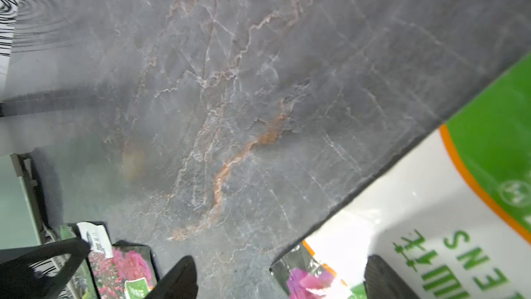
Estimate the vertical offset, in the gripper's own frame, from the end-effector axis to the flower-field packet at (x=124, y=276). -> Down by 18.0 centimetres
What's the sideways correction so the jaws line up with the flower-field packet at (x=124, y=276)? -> Left by 19.0 centimetres
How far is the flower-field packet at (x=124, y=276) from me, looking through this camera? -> Approx. 28.0 centimetres
